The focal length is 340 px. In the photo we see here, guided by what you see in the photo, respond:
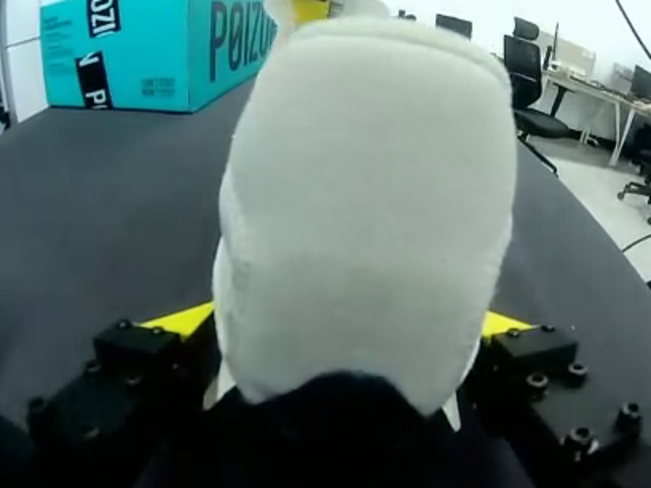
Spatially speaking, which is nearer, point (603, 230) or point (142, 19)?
point (603, 230)

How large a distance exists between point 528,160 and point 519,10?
10.502ft

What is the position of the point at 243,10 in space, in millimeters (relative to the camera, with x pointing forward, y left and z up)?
(390, 124, 333)

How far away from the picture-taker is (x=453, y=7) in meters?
2.30

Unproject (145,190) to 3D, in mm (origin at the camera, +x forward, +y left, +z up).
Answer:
(217, 130, 34)

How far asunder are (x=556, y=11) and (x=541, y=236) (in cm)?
361.1

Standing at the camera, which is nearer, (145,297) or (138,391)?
(138,391)

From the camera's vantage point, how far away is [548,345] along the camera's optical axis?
2.63 inches

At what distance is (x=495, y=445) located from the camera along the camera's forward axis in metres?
0.10

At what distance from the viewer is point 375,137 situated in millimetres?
48

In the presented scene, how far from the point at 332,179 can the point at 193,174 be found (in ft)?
0.72

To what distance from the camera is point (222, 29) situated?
0.35m

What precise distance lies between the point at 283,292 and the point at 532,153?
417 millimetres

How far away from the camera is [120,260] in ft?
0.53

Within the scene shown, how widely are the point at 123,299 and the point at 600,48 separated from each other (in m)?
4.22

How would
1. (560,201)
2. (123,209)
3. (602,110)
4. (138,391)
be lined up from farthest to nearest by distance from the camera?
(602,110)
(560,201)
(123,209)
(138,391)

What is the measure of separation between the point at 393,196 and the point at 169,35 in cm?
36.4

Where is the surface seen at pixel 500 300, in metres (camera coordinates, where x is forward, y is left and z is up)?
(0.165, -0.095, -0.034)

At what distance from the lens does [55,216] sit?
7.08 inches

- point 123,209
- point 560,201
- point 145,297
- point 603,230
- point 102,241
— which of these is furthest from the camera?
point 560,201

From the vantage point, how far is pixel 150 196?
21.1cm

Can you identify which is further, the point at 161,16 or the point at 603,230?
the point at 161,16

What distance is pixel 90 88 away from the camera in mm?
328
